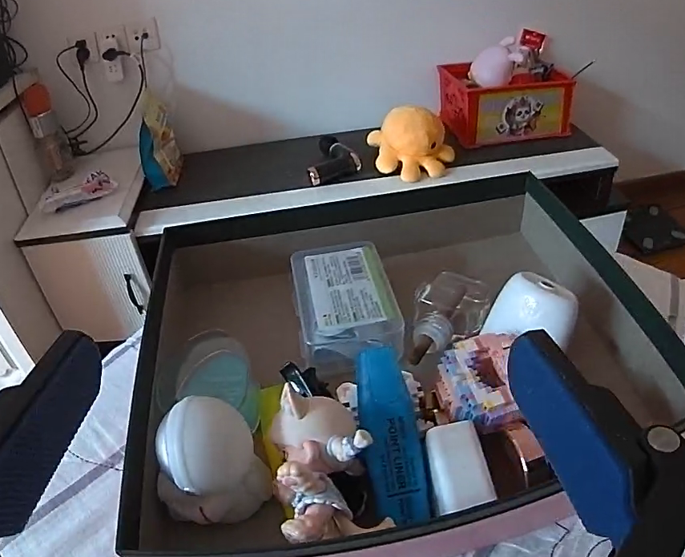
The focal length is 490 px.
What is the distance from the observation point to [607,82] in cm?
135.3

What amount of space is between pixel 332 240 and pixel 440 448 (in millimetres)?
189

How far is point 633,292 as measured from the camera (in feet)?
0.84

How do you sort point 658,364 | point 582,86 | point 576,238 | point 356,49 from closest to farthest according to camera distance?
point 658,364 < point 576,238 < point 356,49 < point 582,86

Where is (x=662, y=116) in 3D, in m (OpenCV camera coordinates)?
(1.193, -0.529, 1.468)

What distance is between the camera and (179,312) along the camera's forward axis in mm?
320

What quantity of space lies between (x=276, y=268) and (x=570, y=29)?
52.89 inches

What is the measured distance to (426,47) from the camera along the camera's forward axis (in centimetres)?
120.9

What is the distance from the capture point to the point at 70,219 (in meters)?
0.99

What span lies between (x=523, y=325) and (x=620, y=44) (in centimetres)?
149.9

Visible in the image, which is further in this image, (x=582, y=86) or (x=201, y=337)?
(x=582, y=86)

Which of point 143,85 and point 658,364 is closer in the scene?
point 658,364

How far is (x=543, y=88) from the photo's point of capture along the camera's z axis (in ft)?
3.65

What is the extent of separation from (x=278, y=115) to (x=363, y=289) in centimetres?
106.9

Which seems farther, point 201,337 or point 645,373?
point 201,337

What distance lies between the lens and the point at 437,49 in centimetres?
121.7

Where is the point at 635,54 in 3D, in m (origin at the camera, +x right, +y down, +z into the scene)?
(0.999, -0.687, 1.306)

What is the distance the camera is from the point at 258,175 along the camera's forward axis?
1.15 meters

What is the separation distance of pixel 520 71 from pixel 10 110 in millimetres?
1319

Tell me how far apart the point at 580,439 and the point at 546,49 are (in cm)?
147.4

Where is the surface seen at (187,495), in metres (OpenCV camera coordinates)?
(-0.067, 0.102, 0.204)

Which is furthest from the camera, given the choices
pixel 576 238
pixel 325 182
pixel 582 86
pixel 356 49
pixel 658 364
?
pixel 582 86

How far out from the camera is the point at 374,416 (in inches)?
8.83
